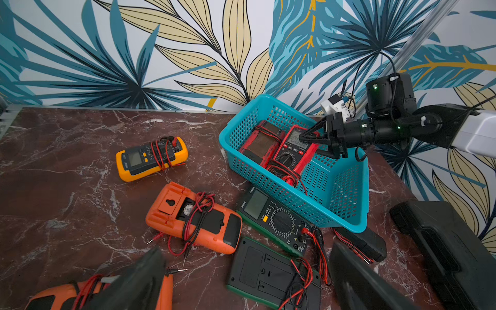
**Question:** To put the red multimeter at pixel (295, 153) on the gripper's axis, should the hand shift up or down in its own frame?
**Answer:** Down

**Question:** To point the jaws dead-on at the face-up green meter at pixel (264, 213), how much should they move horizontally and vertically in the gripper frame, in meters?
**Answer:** Right 0.038 m / down 0.202 m

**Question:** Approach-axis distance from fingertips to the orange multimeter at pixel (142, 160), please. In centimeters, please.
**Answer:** 26.8 cm

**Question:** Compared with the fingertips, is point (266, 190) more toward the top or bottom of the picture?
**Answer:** Top

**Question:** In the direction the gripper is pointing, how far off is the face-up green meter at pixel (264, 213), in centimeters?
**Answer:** 23.1 cm

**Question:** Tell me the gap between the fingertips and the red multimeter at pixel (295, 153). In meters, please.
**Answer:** 0.396 m

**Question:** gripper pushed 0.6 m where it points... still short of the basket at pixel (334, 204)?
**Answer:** No

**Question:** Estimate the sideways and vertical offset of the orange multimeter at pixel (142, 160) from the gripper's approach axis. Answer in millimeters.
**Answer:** Left 229 mm / down 94 mm

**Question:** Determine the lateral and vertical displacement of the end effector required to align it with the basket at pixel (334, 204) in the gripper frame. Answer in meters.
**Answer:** Right 0.228 m / down 0.229 m

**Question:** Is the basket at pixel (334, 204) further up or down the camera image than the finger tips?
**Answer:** Up

